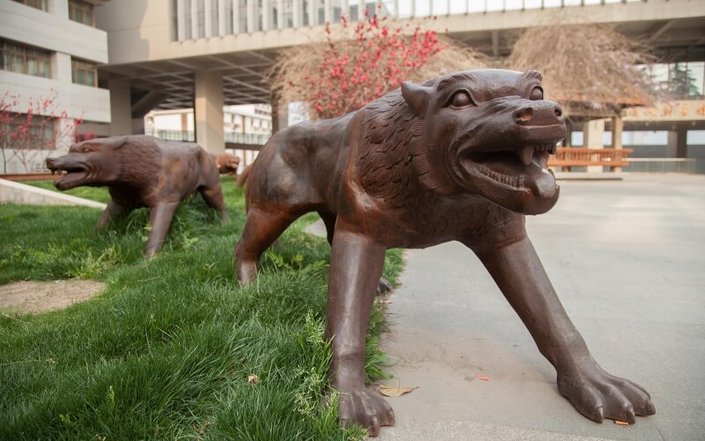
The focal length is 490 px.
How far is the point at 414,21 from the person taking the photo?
71.6 feet

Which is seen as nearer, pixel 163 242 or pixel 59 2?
pixel 163 242

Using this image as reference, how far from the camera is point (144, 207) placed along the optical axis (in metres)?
6.44

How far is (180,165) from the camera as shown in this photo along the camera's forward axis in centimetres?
586

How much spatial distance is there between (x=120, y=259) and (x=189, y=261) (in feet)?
3.66

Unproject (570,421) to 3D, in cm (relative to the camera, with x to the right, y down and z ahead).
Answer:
(89, 82, 200)

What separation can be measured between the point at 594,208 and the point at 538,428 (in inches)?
365

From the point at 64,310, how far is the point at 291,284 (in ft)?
5.38

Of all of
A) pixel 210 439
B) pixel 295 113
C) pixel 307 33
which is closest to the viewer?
pixel 210 439

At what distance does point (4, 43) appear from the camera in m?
22.3

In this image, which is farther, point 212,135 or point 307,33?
point 212,135

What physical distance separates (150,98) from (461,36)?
26.6 meters

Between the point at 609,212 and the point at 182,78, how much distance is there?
30891 millimetres

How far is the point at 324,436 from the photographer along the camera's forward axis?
1.72 meters

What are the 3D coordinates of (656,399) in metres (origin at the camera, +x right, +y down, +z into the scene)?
(1.34, 0.79, 2.16)

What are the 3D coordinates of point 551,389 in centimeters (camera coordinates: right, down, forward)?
(92, 78, 227)

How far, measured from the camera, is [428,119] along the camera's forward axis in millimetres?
1970

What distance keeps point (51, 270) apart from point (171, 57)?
82.3 ft

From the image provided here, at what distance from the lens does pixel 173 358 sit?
203cm

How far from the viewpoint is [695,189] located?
47.2 ft

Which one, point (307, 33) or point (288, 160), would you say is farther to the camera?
point (307, 33)

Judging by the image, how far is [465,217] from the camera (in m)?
2.24

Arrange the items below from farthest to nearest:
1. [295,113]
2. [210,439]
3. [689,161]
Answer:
[689,161] > [295,113] > [210,439]
